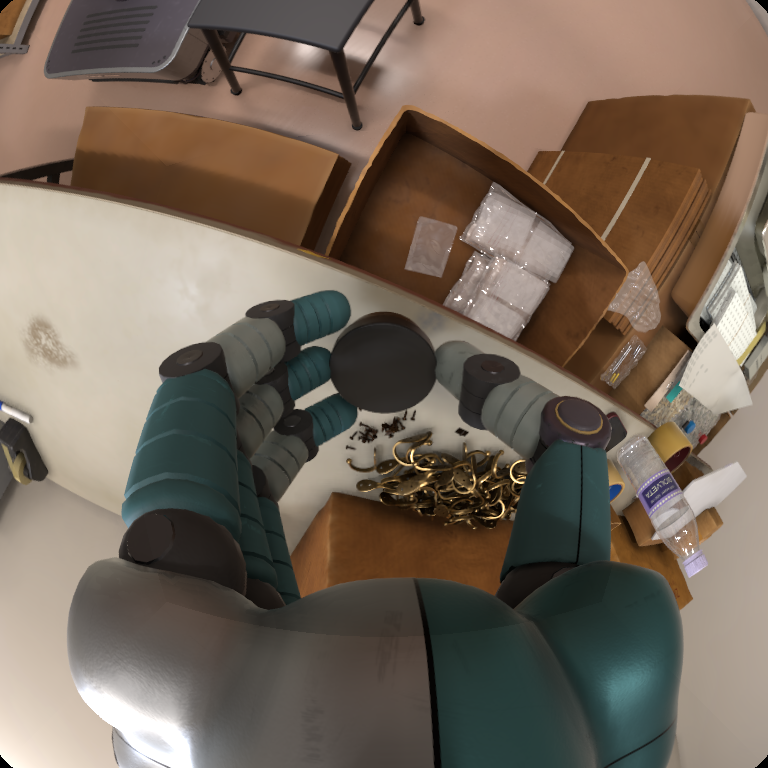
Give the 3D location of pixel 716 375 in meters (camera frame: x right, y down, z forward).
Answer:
(0.673, -0.017, 0.402)

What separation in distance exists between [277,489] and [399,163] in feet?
1.37

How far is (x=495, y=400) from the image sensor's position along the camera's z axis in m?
0.15

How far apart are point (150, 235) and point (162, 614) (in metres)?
0.28

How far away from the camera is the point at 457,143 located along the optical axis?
0.934 ft

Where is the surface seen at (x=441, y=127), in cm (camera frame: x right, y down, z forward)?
(5.8, -26.0, 25.1)

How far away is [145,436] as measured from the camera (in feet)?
0.24

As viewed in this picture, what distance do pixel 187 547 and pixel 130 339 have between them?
305 mm

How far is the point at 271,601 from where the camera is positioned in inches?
2.94

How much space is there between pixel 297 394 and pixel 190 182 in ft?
1.43

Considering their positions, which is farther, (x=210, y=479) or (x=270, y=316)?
(x=270, y=316)

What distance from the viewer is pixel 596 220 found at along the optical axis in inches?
19.18

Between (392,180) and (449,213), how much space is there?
9.5 centimetres

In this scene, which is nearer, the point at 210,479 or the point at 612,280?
the point at 210,479

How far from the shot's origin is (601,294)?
374 mm

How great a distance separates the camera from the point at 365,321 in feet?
0.59

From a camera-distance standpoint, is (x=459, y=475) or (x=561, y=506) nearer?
(x=561, y=506)

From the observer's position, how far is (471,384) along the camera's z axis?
16.0cm

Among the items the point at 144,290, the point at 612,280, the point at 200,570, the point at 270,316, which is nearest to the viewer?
the point at 200,570

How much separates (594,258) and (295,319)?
459 millimetres

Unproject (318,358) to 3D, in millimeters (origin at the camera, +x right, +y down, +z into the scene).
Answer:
(-39, -15, 189)

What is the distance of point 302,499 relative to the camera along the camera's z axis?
418 millimetres

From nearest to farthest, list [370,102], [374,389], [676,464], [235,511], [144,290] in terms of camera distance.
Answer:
1. [235,511]
2. [374,389]
3. [144,290]
4. [676,464]
5. [370,102]
